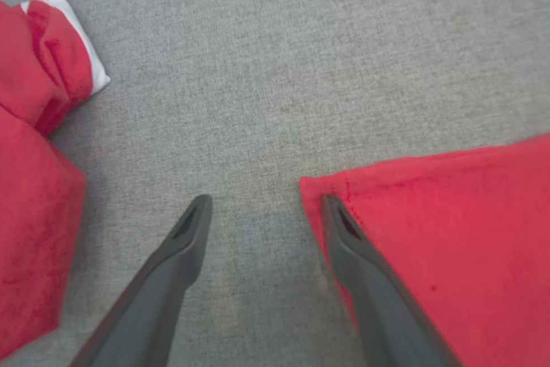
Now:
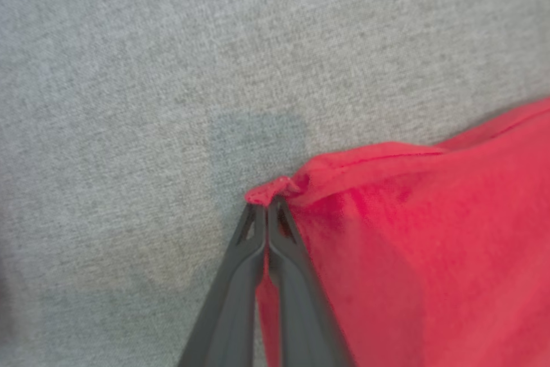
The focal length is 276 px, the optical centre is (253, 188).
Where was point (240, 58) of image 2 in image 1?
[337, 82]
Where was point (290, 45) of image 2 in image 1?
[377, 76]
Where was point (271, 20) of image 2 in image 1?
[363, 59]
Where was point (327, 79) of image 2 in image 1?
[407, 102]
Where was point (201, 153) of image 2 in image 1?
[295, 151]
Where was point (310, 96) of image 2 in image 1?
[393, 113]
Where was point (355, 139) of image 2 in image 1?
[429, 150]
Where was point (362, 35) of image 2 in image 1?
[433, 73]
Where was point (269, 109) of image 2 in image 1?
[357, 121]
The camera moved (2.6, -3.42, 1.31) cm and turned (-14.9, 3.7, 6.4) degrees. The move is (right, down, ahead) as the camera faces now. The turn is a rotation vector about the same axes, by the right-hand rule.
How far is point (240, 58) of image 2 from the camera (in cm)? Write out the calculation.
Same point in image 1: (337, 82)
Lens distortion: small
Corrected for the turn = (337, 82) rotated by (14.9, -3.7, -6.4) degrees = (311, -18)
Shift in y = -18 − 58 = -76 px
Pixels from centre = -18 − 188 = -206 px
Depth = (focal length × move down − pixels from centre × move ahead) ÷ shift = (276 × (-3.42) − (-206) × 1.31) ÷ (-76) = (-943.92 − (-269.86)) ÷ (-76) = -674.06 ÷ (-76) = 8.9 cm
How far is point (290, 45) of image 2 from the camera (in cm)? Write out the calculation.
Same point in image 1: (377, 76)
Lens distortion: small
Corrected for the turn = (377, 76) rotated by (14.9, -3.7, -6.4) degrees = (355, -30)
Shift in y = -30 − 45 = -75 px
Pixels from centre = -30 − 188 = -218 px
Depth = (focal length × move down − pixels from centre × move ahead) ÷ shift = (276 × (-3.42) − (-218) × 1.31) ÷ (-75) = (-943.92 − (-285.58)) ÷ (-75) = -658.34 ÷ (-75) = 8.8 cm
